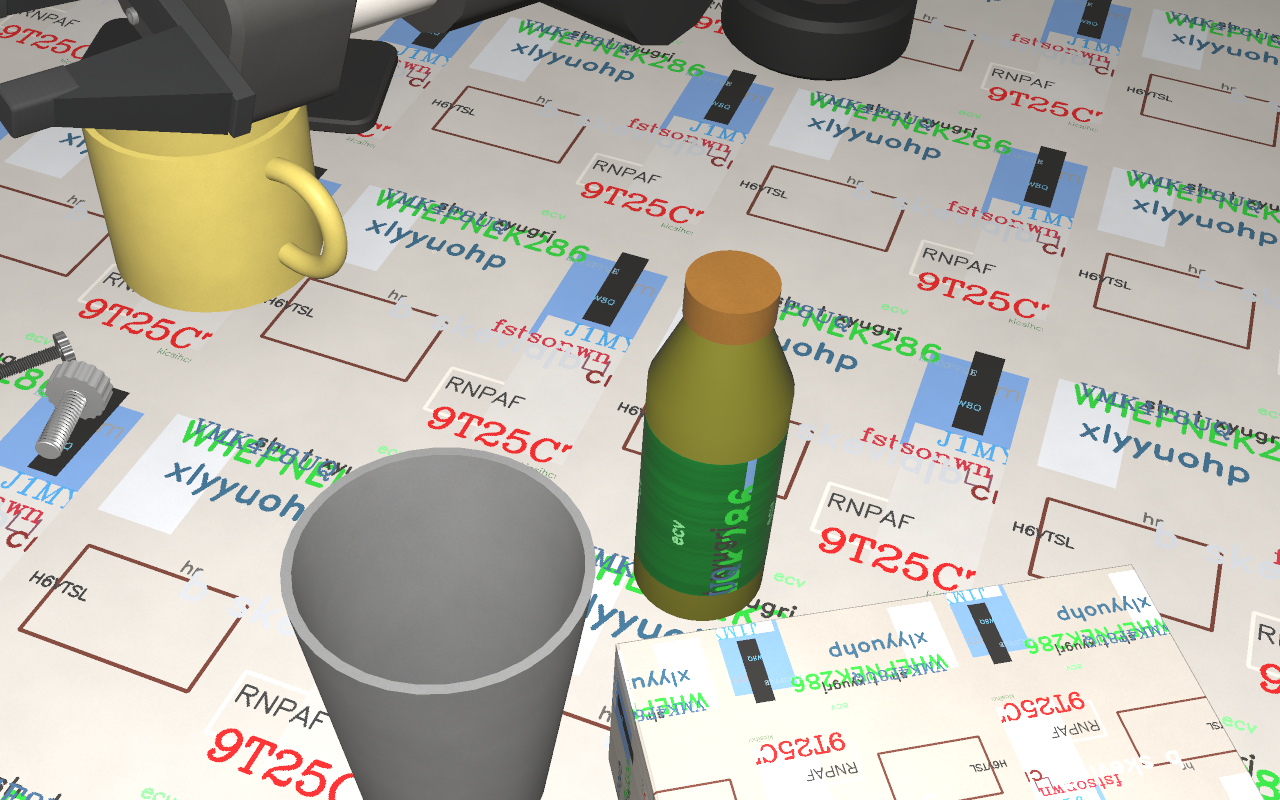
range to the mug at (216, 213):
62.0 cm
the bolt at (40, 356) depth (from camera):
61.9 cm
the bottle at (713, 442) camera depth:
48.6 cm
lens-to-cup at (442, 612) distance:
49.6 cm
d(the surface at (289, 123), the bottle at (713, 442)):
24.9 cm
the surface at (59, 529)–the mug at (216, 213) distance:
14.2 cm
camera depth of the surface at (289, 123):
62.1 cm
